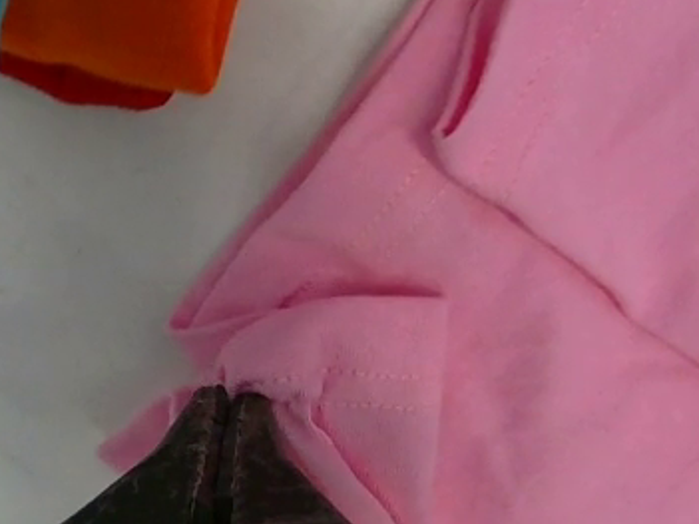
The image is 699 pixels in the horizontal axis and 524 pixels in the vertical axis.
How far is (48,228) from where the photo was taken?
0.157 m

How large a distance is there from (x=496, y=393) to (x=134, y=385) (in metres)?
0.078

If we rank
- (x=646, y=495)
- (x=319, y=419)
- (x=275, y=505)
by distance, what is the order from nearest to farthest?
(x=275, y=505) → (x=319, y=419) → (x=646, y=495)

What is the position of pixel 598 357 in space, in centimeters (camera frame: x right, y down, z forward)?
(5.3, 2.1, 17.3)

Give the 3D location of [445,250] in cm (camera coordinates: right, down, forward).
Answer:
(1.9, -0.2, 16.5)

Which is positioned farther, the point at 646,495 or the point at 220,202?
the point at 646,495

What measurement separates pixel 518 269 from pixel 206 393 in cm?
7.1

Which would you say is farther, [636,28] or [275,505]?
[636,28]

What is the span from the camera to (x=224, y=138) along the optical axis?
157 mm

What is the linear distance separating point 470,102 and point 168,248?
6.7 cm

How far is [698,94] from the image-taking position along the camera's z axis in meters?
0.166

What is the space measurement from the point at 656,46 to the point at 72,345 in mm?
132

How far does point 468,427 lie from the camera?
0.172m

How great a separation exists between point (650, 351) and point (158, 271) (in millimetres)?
107

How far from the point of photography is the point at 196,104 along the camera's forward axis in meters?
0.155

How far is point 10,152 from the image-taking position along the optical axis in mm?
154

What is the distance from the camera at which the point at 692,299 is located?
17.3cm

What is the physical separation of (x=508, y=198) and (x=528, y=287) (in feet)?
0.065

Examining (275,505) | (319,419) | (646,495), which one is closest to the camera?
(275,505)

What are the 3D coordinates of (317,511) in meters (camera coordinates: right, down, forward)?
(-0.004, 0.028, 0.087)

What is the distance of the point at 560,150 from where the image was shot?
6.44 inches

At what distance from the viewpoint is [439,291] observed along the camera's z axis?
0.166 m

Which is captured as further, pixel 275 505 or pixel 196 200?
pixel 196 200
